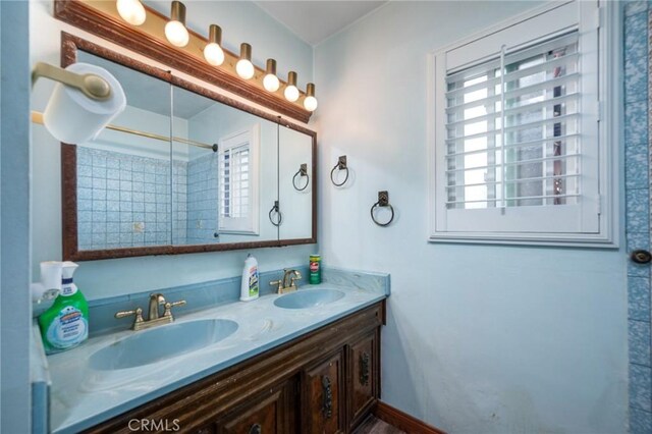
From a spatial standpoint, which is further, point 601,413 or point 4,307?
point 601,413

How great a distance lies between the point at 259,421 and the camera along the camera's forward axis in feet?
2.94

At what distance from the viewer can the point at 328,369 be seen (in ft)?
3.89

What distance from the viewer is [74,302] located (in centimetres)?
87

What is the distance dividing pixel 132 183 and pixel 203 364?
773 mm

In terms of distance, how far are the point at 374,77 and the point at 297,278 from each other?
1.34m

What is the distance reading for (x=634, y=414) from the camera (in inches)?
36.9

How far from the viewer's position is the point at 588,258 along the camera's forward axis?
3.33 feet

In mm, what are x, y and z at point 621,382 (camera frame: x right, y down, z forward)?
(1088, 609, 960)

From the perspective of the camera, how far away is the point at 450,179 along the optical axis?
1.33 metres

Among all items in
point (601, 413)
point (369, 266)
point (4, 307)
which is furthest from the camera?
point (369, 266)

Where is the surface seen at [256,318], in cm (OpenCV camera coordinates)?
(-30, 44, 114)

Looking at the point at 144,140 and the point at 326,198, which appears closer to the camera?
the point at 144,140

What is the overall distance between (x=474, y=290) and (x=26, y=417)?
1.49 meters

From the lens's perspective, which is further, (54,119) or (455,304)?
(455,304)

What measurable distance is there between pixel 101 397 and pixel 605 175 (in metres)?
1.70

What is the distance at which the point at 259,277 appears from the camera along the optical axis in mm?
1511

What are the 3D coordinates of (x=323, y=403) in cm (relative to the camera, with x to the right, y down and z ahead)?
(-1, 83, 116)

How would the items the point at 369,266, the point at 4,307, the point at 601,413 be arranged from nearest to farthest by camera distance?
the point at 4,307 → the point at 601,413 → the point at 369,266

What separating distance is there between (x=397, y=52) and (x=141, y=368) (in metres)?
1.85

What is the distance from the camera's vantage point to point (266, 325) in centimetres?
106

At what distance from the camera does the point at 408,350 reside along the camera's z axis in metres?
1.46

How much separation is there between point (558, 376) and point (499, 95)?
122cm
